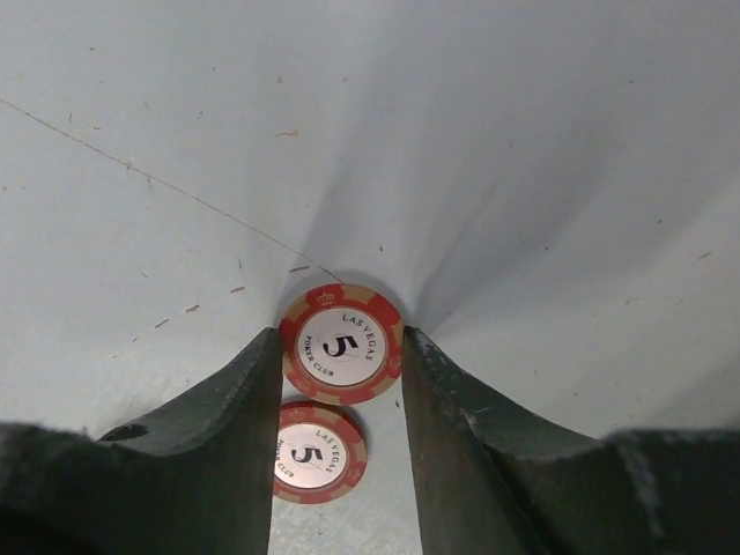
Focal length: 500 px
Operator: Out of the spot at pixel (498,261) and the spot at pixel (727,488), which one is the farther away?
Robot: The spot at pixel (498,261).
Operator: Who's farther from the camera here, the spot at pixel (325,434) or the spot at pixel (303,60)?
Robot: The spot at pixel (325,434).
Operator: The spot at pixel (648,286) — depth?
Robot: ~0.15 metres.
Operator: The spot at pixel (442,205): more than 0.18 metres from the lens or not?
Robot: No.
